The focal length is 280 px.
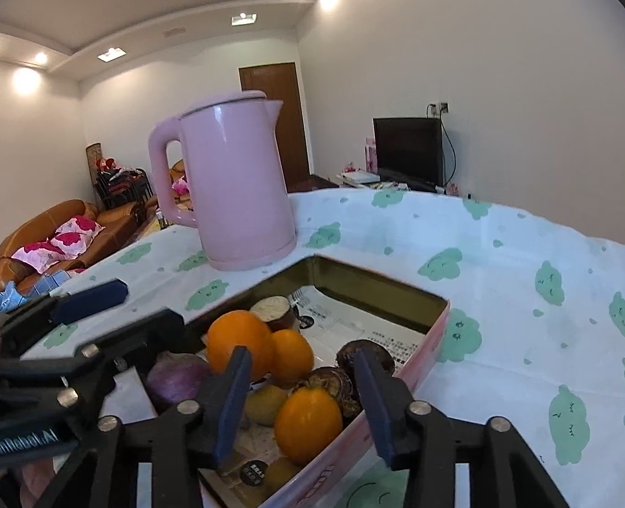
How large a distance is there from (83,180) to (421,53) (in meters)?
4.238

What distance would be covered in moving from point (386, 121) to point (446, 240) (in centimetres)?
191.4

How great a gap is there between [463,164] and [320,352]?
169.8cm

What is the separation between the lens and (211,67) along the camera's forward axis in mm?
3382

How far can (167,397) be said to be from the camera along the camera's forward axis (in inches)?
5.42

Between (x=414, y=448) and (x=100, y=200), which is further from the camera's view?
(x=100, y=200)

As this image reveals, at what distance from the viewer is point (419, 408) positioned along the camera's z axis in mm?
71

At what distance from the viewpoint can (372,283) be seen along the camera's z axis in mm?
242

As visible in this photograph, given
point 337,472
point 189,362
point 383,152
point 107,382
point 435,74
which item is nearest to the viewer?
point 107,382

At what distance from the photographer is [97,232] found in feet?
7.292

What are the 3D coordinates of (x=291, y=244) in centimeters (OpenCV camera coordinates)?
(-2.9, -1.4, 39.8)

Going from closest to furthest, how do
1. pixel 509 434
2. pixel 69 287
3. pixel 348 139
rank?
pixel 509 434
pixel 69 287
pixel 348 139

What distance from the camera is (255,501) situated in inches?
4.24

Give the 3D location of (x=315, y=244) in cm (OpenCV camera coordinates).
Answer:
(0.4, -1.4, 40.5)

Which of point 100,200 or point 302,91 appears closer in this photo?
point 100,200

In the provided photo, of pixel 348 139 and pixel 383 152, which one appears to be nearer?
pixel 383 152

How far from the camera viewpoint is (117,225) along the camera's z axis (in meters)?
2.424

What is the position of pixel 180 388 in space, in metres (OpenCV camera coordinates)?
(-0.079, 0.080, 0.142)

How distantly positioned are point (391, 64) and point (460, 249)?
2.190 m

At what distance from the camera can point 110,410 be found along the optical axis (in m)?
0.162

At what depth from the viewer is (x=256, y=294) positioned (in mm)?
240

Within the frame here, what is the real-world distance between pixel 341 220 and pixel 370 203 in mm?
50

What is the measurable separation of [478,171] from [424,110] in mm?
620
